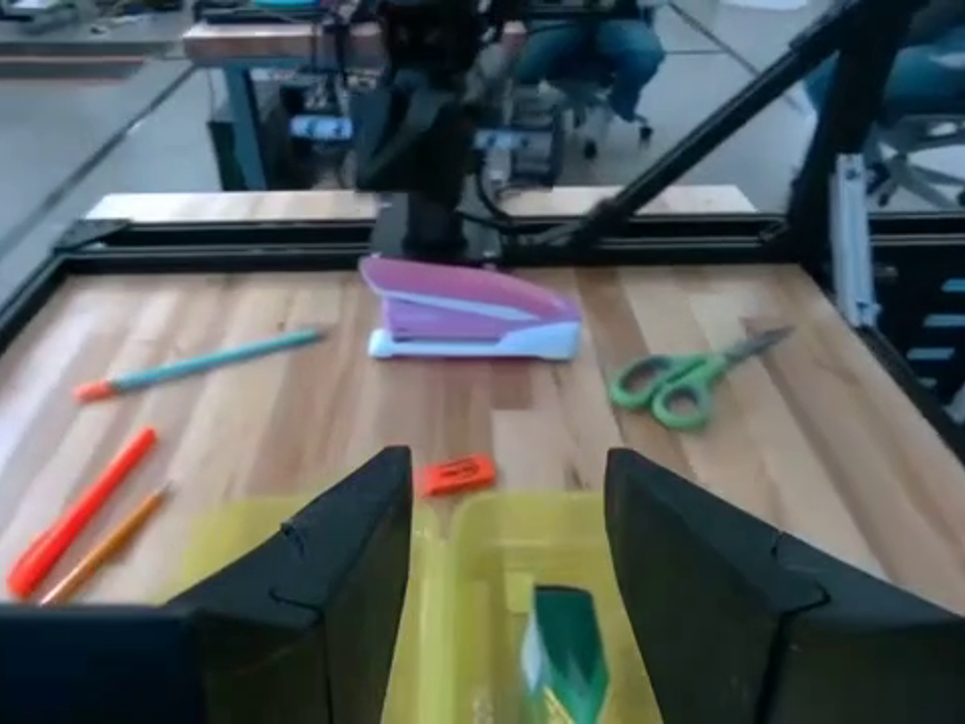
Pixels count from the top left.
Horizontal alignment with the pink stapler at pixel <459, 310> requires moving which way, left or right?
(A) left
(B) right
A
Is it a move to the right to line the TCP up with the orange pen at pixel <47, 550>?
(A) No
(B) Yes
A
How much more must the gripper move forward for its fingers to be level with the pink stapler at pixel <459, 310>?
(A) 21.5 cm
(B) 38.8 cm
B
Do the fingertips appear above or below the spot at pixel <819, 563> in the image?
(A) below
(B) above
B
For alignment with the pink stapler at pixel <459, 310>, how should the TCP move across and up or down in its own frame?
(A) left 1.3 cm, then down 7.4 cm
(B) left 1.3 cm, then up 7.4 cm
A
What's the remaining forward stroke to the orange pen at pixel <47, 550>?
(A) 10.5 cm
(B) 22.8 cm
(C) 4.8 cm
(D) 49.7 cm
B
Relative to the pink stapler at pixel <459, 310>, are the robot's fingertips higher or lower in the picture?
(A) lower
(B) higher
A
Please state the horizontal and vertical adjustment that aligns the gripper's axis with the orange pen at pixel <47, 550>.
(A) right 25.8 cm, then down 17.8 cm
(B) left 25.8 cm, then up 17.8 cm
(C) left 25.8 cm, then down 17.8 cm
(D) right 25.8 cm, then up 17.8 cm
C
